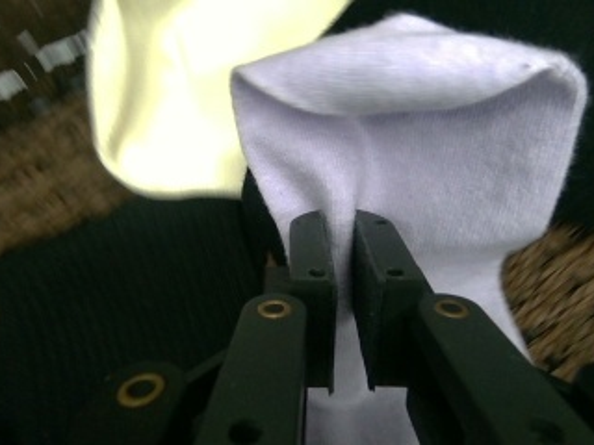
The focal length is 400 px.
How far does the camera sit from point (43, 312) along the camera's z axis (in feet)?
0.379

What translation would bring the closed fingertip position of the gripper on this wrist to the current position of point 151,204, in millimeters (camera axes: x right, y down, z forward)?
(-52, -13, 5)

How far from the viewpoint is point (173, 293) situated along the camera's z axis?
0.117 metres

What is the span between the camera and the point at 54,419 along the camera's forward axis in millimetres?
110

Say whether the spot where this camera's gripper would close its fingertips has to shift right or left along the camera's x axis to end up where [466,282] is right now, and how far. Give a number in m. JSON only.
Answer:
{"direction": "right", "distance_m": 0.037}

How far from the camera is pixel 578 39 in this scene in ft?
0.404

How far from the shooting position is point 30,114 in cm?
13.3

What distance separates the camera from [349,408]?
0.097 metres

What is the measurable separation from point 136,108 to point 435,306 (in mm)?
96

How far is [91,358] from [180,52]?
0.092 metres

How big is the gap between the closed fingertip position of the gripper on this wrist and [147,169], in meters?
0.057

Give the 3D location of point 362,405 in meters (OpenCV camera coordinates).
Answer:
(0.016, 0.044, 0.098)

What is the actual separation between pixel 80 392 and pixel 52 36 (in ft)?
0.340

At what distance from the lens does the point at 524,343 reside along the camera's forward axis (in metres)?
0.125

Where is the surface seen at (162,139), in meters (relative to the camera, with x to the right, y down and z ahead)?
(-0.039, -0.024, 0.117)

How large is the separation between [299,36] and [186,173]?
0.182 feet

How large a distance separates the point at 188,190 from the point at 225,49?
44 mm

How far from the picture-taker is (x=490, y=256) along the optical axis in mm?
104

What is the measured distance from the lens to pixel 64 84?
13.4 cm

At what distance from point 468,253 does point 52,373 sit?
11.9 cm

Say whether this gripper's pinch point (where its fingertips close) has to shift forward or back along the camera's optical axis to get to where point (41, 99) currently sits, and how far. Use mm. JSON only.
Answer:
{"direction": "forward", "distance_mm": 20}

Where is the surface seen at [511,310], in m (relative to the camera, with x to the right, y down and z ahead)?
(0.068, 0.028, 0.127)
